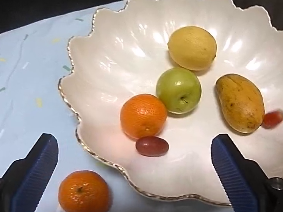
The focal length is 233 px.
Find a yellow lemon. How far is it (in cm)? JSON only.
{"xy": [191, 47], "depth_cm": 25.9}
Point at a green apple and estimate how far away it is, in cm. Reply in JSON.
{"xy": [178, 90], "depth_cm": 22.6}
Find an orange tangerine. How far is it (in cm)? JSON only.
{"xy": [143, 115], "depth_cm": 21.0}
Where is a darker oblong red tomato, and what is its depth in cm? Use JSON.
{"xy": [151, 145], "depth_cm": 20.7}
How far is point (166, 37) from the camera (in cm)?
31.8
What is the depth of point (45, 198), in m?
0.20
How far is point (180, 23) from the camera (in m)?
0.32
